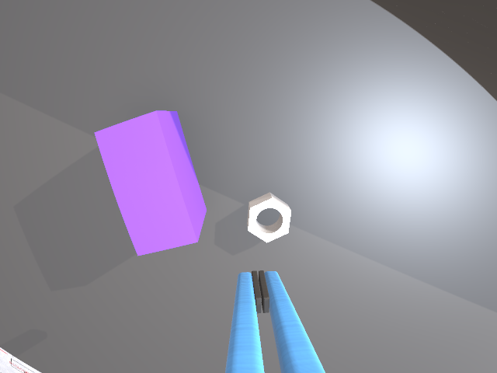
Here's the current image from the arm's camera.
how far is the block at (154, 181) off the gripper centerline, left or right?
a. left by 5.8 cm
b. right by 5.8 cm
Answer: a
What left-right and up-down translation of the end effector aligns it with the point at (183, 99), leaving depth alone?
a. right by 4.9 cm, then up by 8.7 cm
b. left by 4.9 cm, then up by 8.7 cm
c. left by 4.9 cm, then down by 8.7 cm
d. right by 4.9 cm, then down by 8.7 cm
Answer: b
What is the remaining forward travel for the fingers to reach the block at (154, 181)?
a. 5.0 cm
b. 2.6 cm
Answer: a
